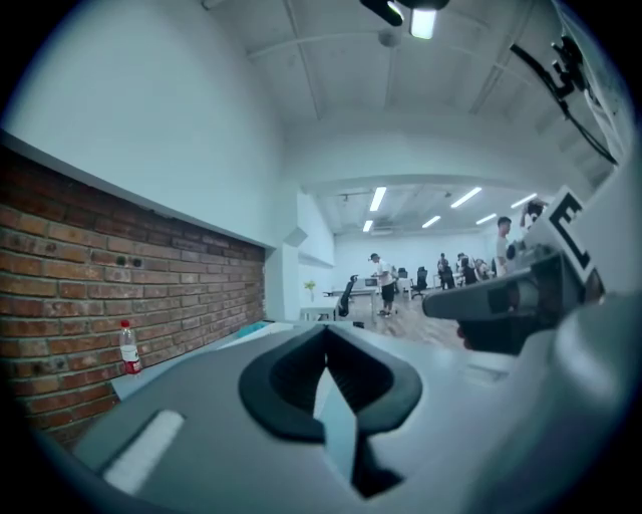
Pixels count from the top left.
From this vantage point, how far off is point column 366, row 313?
3734 mm
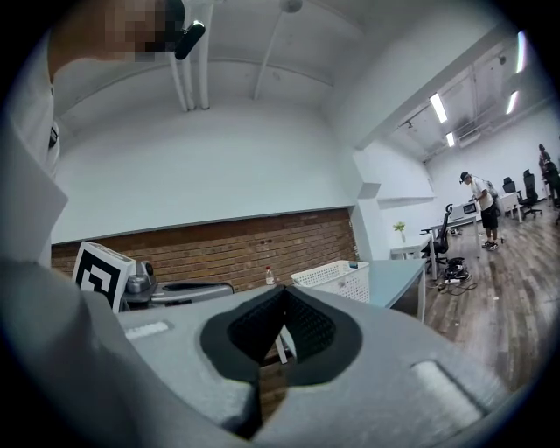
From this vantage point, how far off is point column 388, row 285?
642 mm
